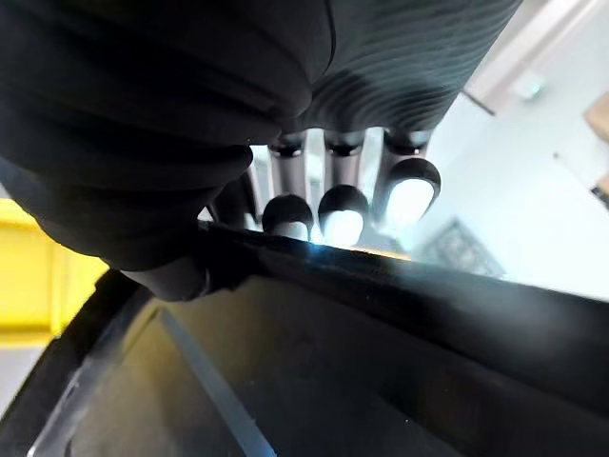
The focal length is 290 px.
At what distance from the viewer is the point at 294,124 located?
98mm

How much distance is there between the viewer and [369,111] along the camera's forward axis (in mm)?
85

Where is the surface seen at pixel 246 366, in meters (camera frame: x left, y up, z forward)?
(0.015, -0.038, 0.086)

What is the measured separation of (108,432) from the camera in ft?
0.43

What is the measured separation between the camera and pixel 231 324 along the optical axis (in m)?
0.09

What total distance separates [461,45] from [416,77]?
0.037 feet

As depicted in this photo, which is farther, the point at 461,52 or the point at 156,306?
the point at 156,306

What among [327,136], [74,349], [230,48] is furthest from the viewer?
[74,349]

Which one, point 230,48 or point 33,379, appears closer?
point 230,48

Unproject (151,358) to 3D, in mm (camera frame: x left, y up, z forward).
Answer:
(61, -49, 119)

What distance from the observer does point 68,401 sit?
0.506ft

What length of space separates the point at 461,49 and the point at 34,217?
0.10 meters

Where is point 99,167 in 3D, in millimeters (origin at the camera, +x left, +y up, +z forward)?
(35, 13, 51)

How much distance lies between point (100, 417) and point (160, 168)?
0.15 m

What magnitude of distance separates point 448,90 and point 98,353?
0.20 m

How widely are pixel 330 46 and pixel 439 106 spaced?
0.04 m

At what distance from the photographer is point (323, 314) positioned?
0.07m

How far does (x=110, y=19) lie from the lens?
39 millimetres

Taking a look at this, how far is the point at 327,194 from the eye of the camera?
128 mm

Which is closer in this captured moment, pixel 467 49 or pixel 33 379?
pixel 467 49

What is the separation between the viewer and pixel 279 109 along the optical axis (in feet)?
0.21

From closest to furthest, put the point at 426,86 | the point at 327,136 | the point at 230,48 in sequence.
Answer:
the point at 230,48 < the point at 426,86 < the point at 327,136

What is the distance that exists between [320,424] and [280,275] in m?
0.04
